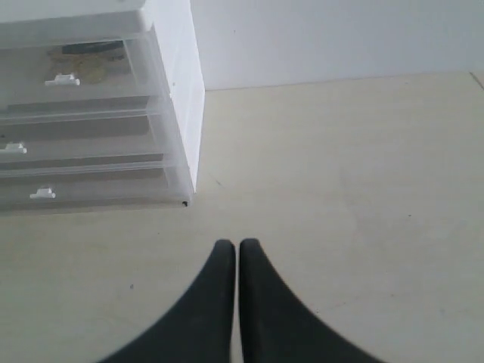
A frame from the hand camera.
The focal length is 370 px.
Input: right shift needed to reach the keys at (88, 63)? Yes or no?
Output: No.
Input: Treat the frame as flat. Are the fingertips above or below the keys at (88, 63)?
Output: The fingertips appear below the keys at (88, 63) in the frame.
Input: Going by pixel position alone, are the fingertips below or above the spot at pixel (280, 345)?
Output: In the picture, the fingertips are above the spot at pixel (280, 345).
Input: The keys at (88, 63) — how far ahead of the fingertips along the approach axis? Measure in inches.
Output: Around 9.9 inches to go.
